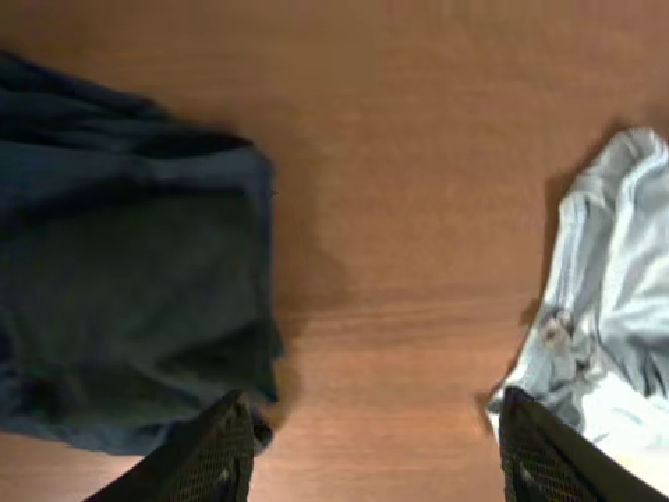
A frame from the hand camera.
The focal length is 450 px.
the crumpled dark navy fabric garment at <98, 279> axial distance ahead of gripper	172 mm
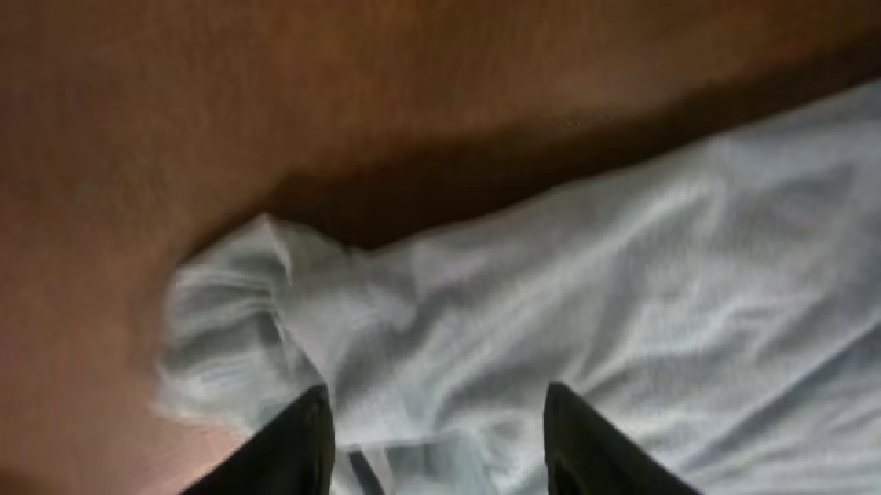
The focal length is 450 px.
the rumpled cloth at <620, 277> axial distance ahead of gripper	61 mm
